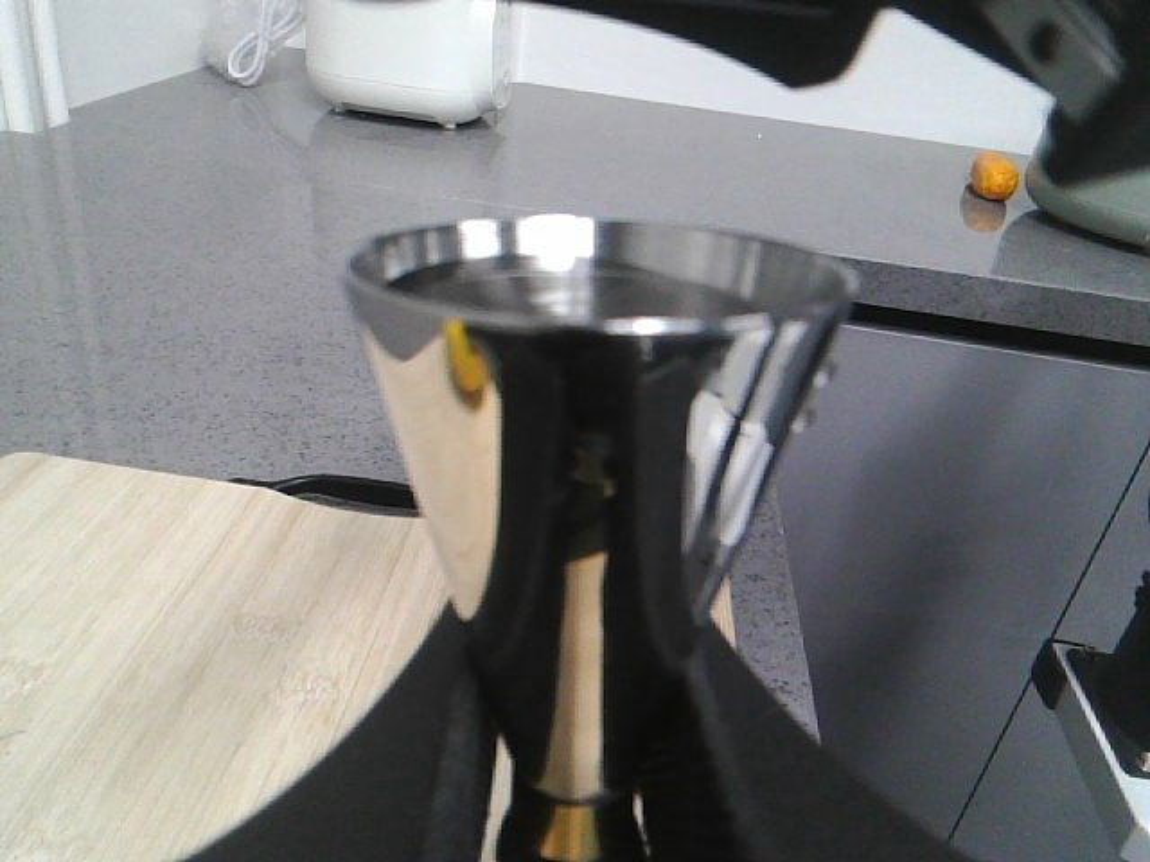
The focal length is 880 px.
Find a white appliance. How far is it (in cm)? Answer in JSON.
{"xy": [410, 58], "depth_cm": 89.6}
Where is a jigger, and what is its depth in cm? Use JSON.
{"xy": [593, 523], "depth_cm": 7.0}
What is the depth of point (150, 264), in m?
0.555
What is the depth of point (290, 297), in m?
0.538
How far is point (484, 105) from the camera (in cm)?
94.5
